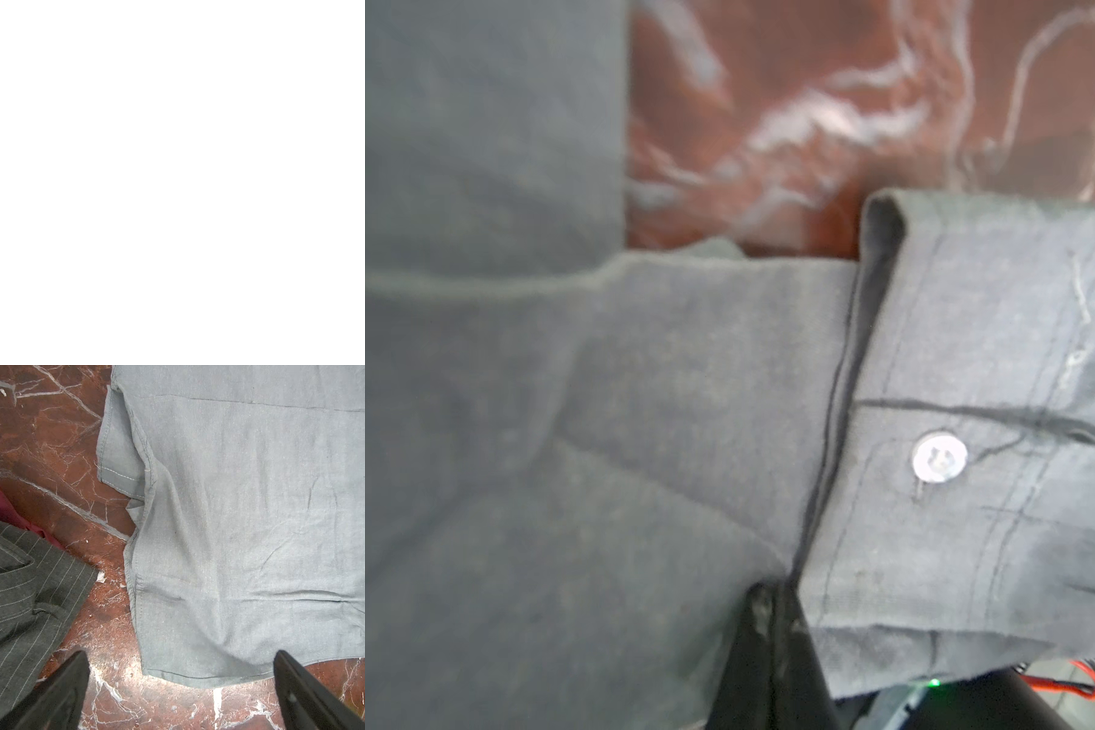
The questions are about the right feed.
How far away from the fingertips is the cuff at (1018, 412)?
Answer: ~68 millimetres
